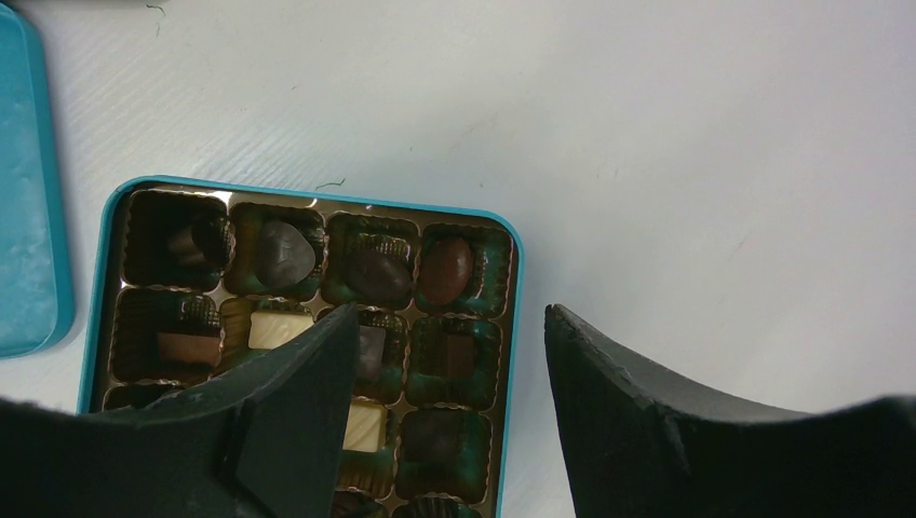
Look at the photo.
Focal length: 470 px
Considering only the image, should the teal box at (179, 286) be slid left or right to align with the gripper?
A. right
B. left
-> A.
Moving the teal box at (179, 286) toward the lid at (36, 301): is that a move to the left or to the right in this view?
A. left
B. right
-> A.
